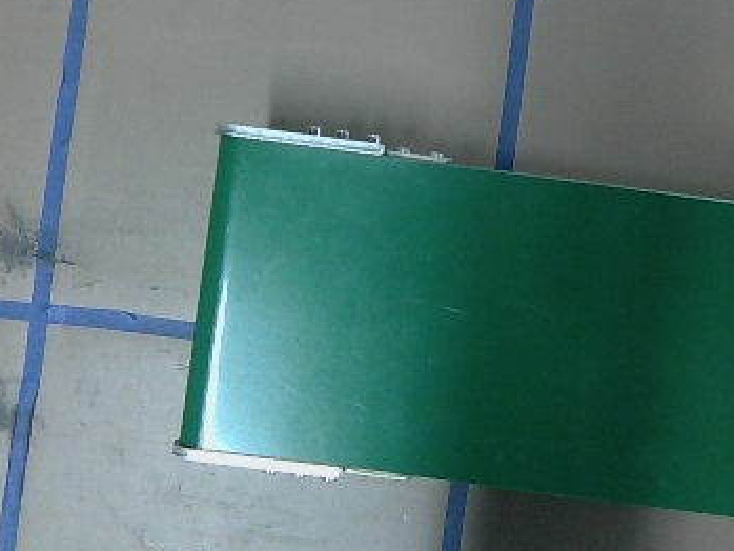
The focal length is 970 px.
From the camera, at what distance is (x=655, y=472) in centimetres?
45.8

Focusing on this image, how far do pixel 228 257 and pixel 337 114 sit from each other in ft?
0.371

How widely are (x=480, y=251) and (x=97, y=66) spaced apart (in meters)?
0.239

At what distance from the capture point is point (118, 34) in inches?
21.11

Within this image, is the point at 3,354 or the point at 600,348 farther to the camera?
the point at 3,354

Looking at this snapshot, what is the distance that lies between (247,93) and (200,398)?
170 mm

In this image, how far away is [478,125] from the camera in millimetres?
527

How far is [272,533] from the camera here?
547 millimetres

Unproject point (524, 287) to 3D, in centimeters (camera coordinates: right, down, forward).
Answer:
(7.5, 0.6, 46.0)

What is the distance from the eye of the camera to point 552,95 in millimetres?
524

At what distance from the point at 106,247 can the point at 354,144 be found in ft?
0.548

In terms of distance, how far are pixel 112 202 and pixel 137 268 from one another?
3.8 centimetres

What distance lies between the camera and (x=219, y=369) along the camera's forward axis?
0.470 m

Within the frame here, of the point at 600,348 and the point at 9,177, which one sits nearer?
the point at 600,348

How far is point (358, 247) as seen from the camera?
0.465m

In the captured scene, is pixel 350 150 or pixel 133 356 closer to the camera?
pixel 350 150

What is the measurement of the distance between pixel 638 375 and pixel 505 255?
8.5cm

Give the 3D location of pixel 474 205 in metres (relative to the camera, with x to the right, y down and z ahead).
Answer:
(0.051, -0.034, 0.460)

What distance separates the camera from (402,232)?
46.3 cm

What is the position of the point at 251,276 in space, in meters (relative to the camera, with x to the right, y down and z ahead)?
(-0.055, 0.000, 0.468)

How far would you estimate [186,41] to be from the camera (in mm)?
534
